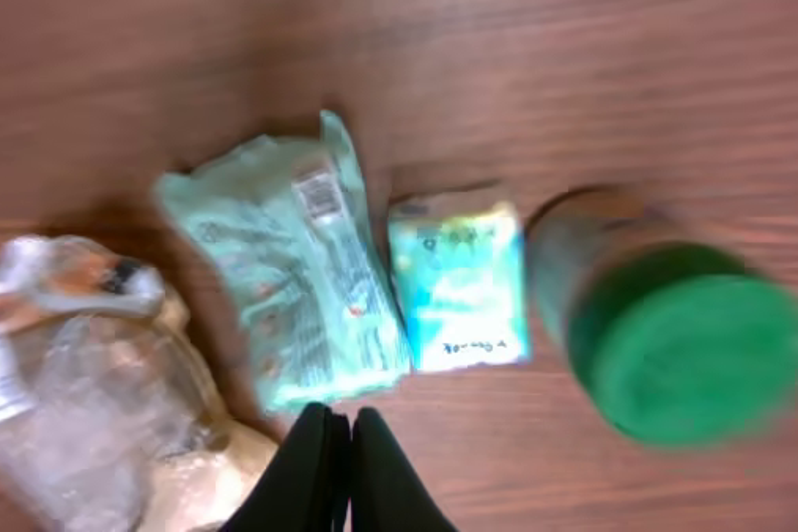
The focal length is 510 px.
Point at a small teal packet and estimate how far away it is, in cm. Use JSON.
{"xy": [455, 282], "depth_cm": 20.9}
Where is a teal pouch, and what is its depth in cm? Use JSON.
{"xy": [302, 273], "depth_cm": 21.3}
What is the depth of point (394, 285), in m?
0.222
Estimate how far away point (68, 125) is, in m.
0.214
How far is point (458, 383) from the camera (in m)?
0.267
